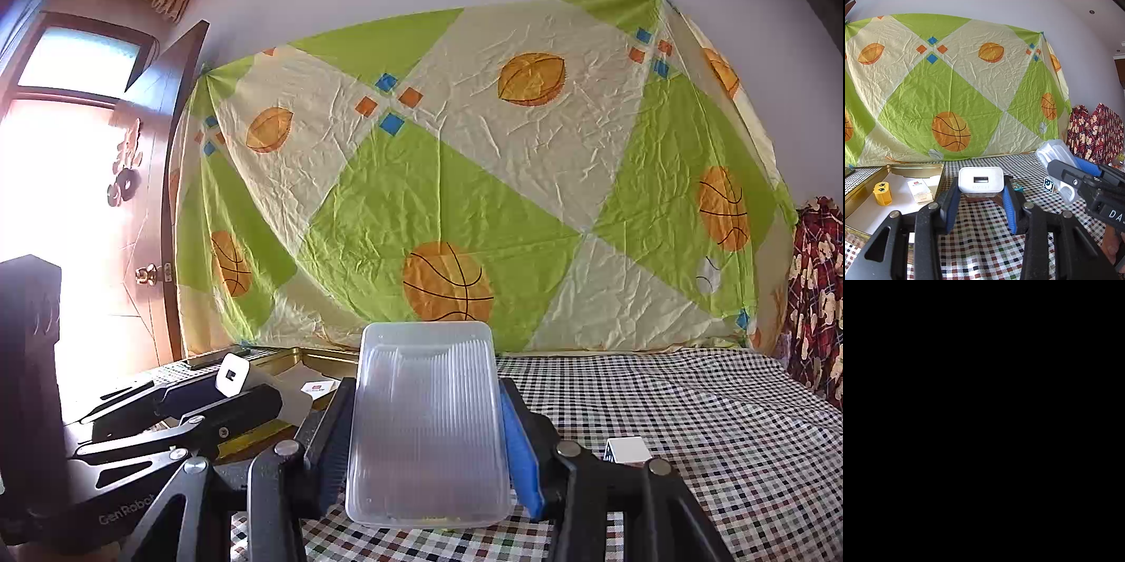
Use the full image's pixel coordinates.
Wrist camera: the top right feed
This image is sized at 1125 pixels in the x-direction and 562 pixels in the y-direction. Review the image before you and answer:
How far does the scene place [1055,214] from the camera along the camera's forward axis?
0.227 ft

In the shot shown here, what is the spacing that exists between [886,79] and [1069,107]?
1054mm

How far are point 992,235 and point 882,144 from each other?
51.4 cm

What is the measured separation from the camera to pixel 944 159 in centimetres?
53.1

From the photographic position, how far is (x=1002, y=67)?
1.820 ft

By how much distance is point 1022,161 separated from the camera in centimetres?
53.8

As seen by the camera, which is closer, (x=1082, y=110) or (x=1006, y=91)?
(x=1006, y=91)

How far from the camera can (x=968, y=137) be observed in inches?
20.92

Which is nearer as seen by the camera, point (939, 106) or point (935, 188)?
point (935, 188)

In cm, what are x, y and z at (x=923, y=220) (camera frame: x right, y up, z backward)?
(-3.5, -4.5, -5.8)

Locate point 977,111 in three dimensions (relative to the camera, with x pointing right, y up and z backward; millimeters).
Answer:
(-31, 118, -533)

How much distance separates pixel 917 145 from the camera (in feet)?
1.549

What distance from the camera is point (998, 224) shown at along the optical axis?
192mm

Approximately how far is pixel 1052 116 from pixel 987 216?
2.224ft

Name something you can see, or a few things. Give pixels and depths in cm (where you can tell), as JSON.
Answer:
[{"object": "gold metal tin", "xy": [851, 207]}, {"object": "checkered table", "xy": [985, 237], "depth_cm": 16.2}, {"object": "white USB charger", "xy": [981, 180], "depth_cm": 10.6}]

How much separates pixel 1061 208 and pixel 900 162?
57.9cm

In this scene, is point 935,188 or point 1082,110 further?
point 1082,110

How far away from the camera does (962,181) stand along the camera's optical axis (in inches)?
4.03
